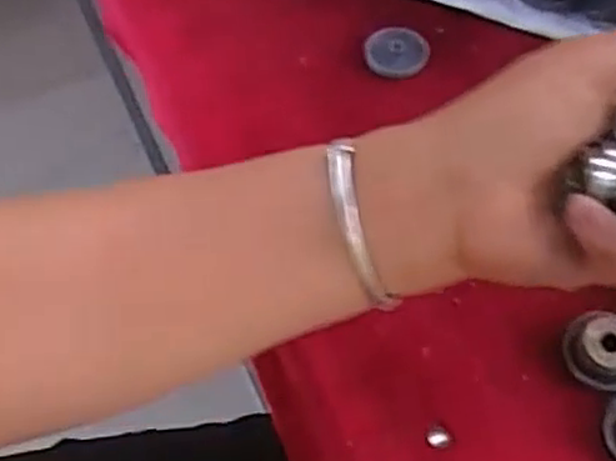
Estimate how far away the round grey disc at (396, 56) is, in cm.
45.6
